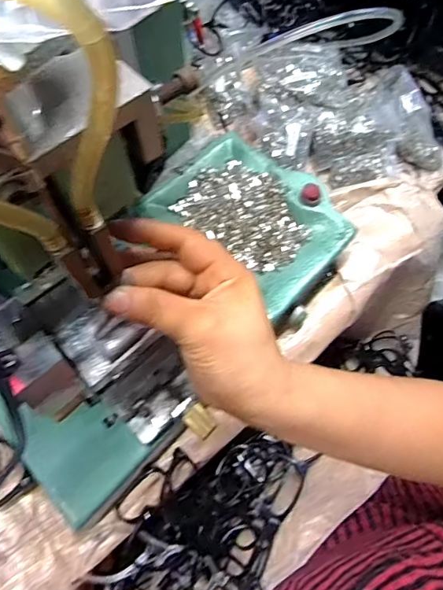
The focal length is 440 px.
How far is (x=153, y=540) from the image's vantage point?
435mm

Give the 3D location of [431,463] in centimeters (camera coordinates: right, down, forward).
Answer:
(14.9, 11.6, 32.6)

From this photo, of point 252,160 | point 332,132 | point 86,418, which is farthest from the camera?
point 332,132

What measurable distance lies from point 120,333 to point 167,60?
0.28 metres

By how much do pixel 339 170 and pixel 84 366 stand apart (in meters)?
0.41

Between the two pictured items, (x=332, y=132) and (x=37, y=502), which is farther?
(x=332, y=132)

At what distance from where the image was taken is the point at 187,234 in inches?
10.75

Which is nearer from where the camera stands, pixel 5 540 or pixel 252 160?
pixel 5 540

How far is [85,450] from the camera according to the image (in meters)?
0.40

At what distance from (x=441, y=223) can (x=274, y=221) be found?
253mm

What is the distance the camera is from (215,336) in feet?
0.84

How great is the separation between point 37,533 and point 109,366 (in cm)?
20.8

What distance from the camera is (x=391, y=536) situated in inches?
13.74

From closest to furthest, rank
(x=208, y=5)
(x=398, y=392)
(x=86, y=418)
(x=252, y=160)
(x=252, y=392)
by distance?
(x=252, y=392) < (x=398, y=392) < (x=86, y=418) < (x=252, y=160) < (x=208, y=5)

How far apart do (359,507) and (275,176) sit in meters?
0.35

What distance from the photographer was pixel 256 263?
442 mm

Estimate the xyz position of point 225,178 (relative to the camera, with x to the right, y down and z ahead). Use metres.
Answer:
(0.005, -0.132, 0.481)

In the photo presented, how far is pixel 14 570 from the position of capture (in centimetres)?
40.1

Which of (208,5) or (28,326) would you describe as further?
(208,5)

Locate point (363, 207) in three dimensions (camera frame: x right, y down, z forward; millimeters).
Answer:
(180, -112, 540)

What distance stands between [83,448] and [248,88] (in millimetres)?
488

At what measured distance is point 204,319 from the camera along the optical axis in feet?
0.84

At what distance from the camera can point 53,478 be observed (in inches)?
15.74
